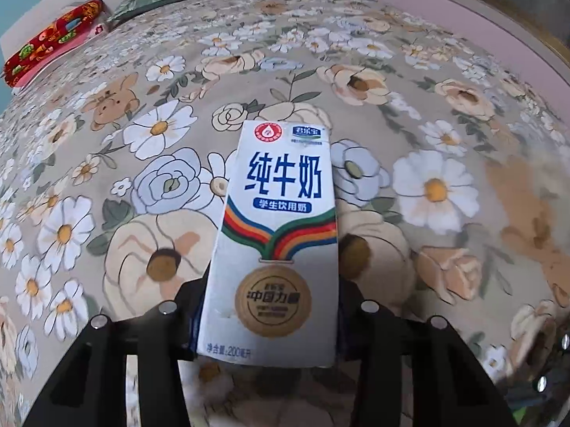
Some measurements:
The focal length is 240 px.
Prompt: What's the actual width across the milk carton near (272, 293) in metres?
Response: The span of the milk carton near (272, 293) from edge to edge is 0.047 m.

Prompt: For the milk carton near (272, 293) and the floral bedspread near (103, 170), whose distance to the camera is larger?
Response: For the milk carton near (272, 293) versus the floral bedspread near (103, 170), the deeper object is the floral bedspread.

